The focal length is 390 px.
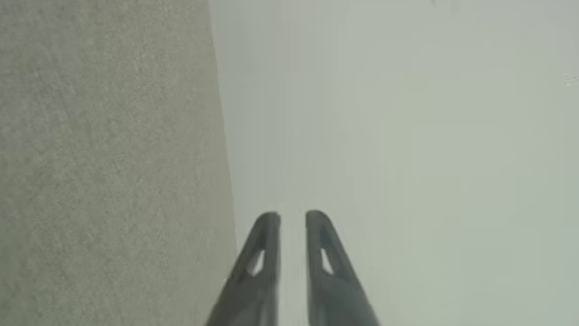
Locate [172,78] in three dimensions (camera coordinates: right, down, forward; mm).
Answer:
(-77, -56, 269)

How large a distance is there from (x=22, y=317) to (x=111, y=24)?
5.40 inches

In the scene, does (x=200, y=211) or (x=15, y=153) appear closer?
(x=15, y=153)

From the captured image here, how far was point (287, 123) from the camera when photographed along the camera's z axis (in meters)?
0.636

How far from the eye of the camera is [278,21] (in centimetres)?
56.6

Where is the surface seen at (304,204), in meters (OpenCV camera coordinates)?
(0.028, 0.073, 0.686)

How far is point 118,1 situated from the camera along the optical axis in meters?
0.203

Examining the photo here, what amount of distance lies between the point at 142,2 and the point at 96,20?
0.049 meters

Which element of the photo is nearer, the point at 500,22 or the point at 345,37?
the point at 500,22

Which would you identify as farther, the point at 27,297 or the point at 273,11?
the point at 273,11

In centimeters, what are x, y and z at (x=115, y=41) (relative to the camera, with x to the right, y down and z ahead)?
(-8.6, -6.0, 20.2)

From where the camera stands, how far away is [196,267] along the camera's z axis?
0.319m

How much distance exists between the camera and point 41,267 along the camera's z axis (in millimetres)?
157

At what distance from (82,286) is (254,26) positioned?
46.9cm

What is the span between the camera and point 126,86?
212 millimetres

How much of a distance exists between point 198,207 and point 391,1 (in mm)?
384

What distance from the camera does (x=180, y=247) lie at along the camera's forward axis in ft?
0.939

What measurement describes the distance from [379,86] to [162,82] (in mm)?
378

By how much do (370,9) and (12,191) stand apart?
1.618ft

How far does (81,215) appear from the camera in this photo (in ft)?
0.589

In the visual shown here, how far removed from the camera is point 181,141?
11.11 inches

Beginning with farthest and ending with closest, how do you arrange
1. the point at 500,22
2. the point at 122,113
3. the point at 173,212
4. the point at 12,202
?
the point at 500,22 > the point at 173,212 > the point at 122,113 > the point at 12,202

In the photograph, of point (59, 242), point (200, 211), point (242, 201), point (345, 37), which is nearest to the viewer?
point (59, 242)
